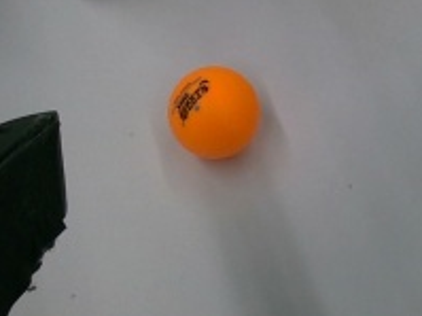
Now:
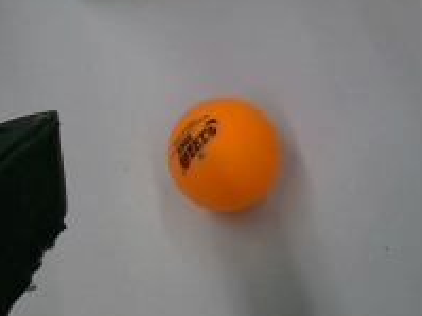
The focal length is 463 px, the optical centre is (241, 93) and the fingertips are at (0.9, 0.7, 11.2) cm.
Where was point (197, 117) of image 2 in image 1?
[193, 80]
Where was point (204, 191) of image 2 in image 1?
[198, 141]
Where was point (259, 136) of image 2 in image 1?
[243, 97]
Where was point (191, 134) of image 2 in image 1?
[188, 92]
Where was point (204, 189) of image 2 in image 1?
[198, 140]
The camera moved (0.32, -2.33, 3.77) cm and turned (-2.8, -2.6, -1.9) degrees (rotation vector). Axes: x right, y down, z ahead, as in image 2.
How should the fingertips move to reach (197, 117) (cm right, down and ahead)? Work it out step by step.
In image 1: (193, 80)
Lens distortion: small
Without the rotation = (193, 80) rotated by (2.8, 2.6, 1.9) degrees = (215, 56)
Parallax in y = 56 - 117 = -61 px
Pixels from centre = 56 - 93 = -37 px
Depth = (focal length * move down - pixels from centre * move ahead) / parallax = (463 * (-2.33) - (-37) * 3.77) / (-61) = (-1078.79 - (-139.49)) / (-61) = -939.3 / (-61) = 15.4 cm
Right of the camera = (x - centre x) * depth / focal length = (197 - 241) * 15.4 / 463 = -1.5 cm
Down from the camera = (y - centre y) * depth / focal length = (117 - 93) * 15.4 / 463 = 0.8 cm
Offset = (right, down, depth) - fingertips = (-1.5, 0.8, 15.4) - (0.9, 0.7, 11.2) = (-2.4, 0.1, 4.2) cm
Would closing now pinch that exact spot? no
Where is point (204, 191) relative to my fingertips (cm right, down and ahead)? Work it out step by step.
In image 1: (198, 141)
Lens distortion: small
Without the rotation = (198, 141) rotated by (2.8, 2.6, 1.9) degrees = (218, 117)
Parallax in y = 117 - 191 = -74 px
Pixels from centre = 117 - 93 = 24 px
Depth = (focal length * move down - pixels from centre * move ahead) / parallax = (463 * (-2.33) - 24 * 3.77) / (-74) = (-1078.79 - 90.48) / (-74) = -1169.27 / (-74) = 15.8 cm
Right of the camera = (x - centre x) * depth / focal length = (204 - 241) * 15.8 / 463 = -1.3 cm
Down from the camera = (y - centre y) * depth / focal length = (191 - 93) * 15.8 / 463 = 3.3 cm
Offset = (right, down, depth) - fingertips = (-1.3, 3.3, 15.8) - (0.9, 0.7, 11.2) = (-2.2, 2.6, 4.6) cm
Would closing now pinch that exact spot? no
